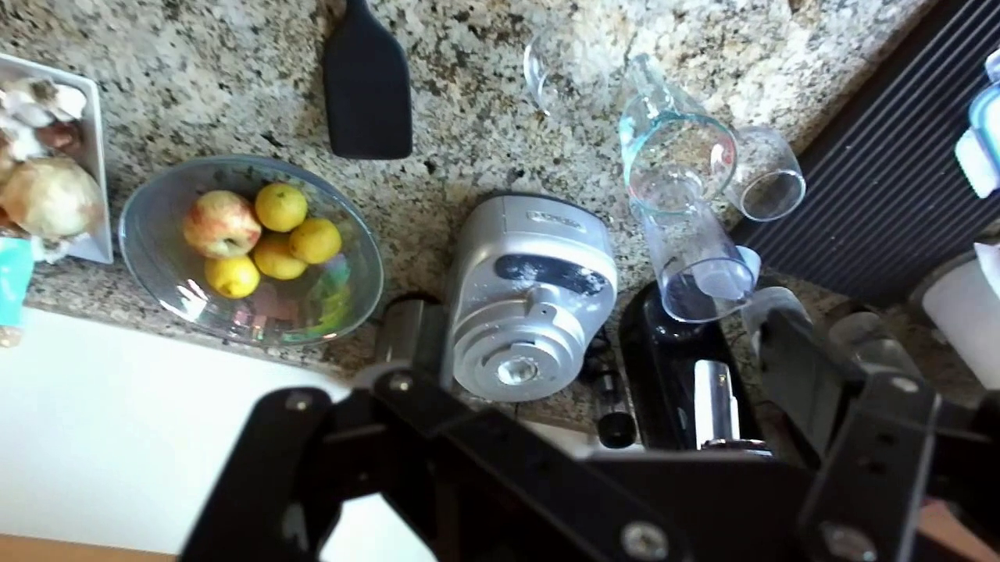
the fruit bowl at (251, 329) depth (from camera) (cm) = 72.8
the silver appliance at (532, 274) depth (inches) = 26.3
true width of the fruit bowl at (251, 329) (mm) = 291
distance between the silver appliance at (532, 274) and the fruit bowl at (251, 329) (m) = 0.366
